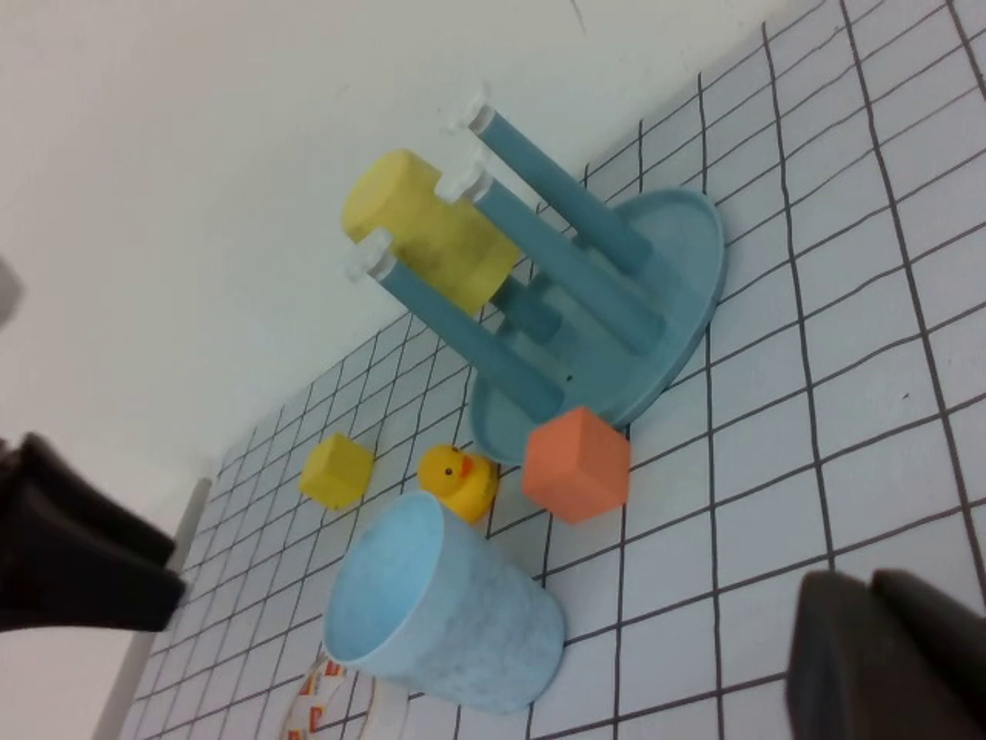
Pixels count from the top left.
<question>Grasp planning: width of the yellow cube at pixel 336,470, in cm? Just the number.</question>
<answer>4.3</answer>
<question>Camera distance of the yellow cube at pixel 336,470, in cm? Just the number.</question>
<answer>57.8</answer>
